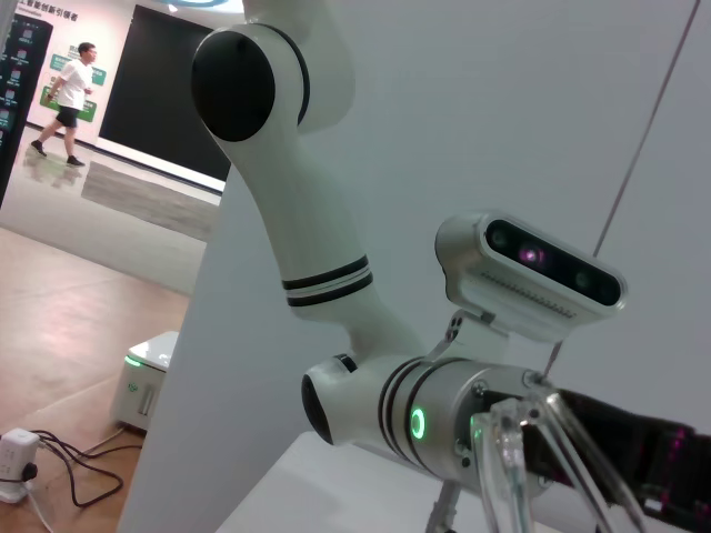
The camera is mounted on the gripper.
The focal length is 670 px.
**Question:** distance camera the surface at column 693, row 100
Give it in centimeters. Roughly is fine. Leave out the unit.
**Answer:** 62

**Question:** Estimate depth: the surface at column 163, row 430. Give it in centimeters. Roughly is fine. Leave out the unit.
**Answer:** 76

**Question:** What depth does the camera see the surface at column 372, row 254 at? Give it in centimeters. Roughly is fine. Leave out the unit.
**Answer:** 69

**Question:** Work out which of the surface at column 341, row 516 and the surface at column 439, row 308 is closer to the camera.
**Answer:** surface at column 341, row 516

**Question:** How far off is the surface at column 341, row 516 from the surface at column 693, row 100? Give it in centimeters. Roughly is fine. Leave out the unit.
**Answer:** 48

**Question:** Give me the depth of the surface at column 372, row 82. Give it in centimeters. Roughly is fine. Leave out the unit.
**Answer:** 67

